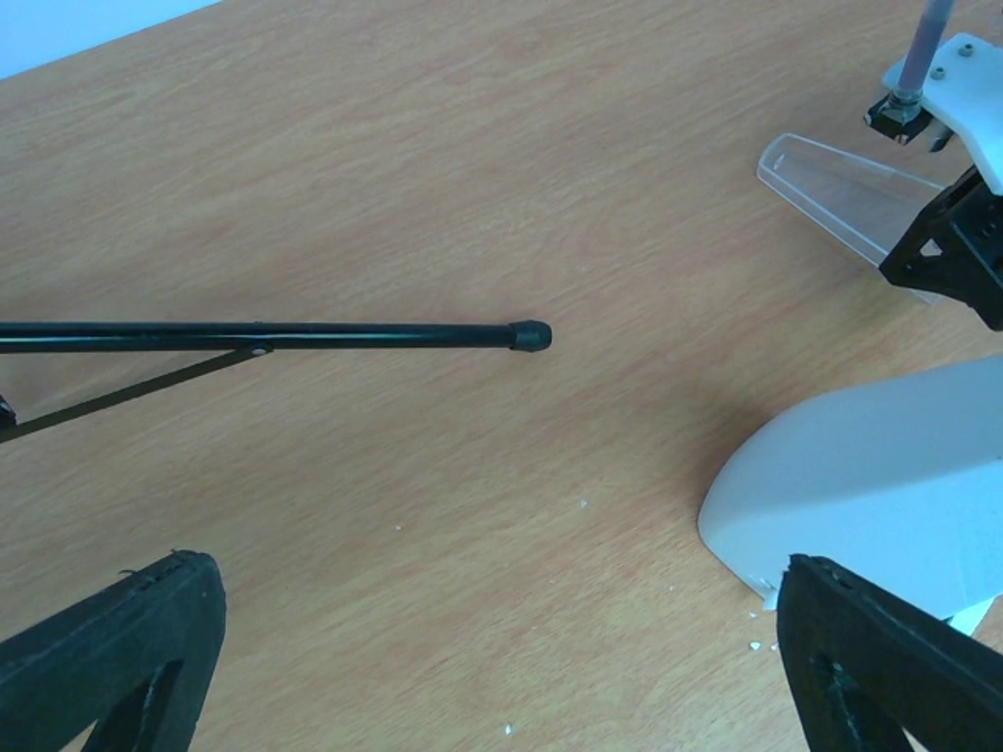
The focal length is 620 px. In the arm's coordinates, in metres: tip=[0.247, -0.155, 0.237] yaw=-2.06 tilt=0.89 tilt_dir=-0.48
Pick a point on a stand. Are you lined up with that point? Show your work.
Stand: pixel (248, 340)
Spot straight below the gripper: (507, 634)
Gap right in the picture ~ -0.121 m
Gap up in the picture ~ 0.123 m
Picture right, in the arm's axes = (cos(yaw), sin(yaw)) = (cos(-2.06), sin(-2.06)) = (-0.470, -0.883)
Picture up, in the arm's axes = (-sin(yaw), cos(yaw)) = (0.883, -0.470)
Move = gap right * picture right + gap up * picture up = -0.121 * (-0.470, -0.883) + 0.123 * (0.883, -0.470) = (0.165, 0.049) m
Goal = tip + move = (0.247, -0.155) + (0.165, 0.049) = (0.412, -0.106) m
Length of the move = sqrt(0.165**2 + 0.049**2) = 0.172 m
Lined up (within 0.02 m)? 0.172 >= 0.02, so no
